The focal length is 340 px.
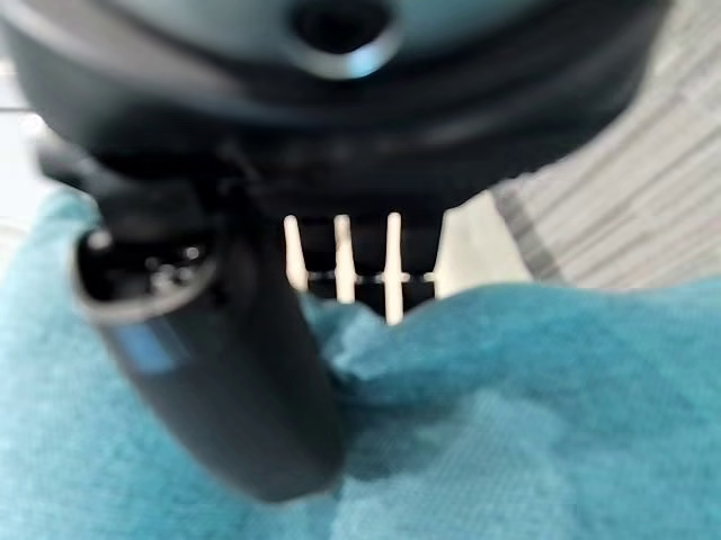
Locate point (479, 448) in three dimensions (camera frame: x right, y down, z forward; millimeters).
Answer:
(27, 38, 77)

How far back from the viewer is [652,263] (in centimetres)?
59.7

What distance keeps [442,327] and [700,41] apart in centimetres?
90.6

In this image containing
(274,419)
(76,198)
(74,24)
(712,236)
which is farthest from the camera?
(712,236)

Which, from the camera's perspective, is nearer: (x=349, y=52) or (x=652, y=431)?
(x=349, y=52)

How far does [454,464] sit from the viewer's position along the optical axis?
0.076 metres

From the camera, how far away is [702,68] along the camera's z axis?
588 millimetres

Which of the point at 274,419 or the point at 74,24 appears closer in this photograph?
the point at 74,24

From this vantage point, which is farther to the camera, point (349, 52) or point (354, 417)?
point (354, 417)

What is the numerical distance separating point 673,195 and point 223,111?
0.799m

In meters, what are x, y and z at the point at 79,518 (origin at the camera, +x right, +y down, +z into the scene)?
(-0.059, 0.050, 0.070)

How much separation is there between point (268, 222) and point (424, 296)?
3.07 inches

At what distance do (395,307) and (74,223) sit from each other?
0.102 meters

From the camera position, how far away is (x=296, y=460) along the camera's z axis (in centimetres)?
7.3

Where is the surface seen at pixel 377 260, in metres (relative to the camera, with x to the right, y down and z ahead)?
(0.007, -0.008, 0.129)

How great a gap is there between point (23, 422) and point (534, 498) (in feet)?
0.369

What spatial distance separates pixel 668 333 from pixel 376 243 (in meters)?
0.083

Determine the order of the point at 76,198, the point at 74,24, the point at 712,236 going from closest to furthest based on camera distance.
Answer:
the point at 74,24 → the point at 76,198 → the point at 712,236

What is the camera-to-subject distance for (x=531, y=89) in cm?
4.8

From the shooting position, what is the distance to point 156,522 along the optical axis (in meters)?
0.073

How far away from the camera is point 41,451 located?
0.074 metres

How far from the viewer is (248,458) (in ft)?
0.228

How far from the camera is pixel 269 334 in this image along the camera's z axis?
64mm
